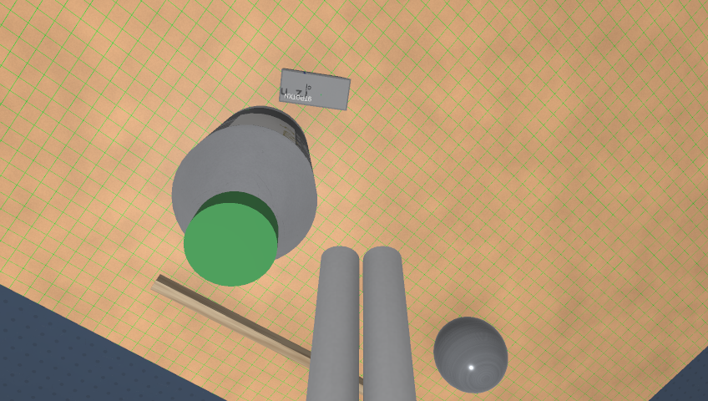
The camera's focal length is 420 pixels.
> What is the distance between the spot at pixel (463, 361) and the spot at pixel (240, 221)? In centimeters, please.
23
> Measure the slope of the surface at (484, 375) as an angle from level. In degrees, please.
7
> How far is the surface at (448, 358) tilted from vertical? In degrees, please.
28
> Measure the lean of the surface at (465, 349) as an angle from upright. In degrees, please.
38
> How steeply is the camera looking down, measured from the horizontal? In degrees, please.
70
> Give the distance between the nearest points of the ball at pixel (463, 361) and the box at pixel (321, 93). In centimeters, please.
19
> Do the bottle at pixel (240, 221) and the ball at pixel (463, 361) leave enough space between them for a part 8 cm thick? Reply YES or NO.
YES.
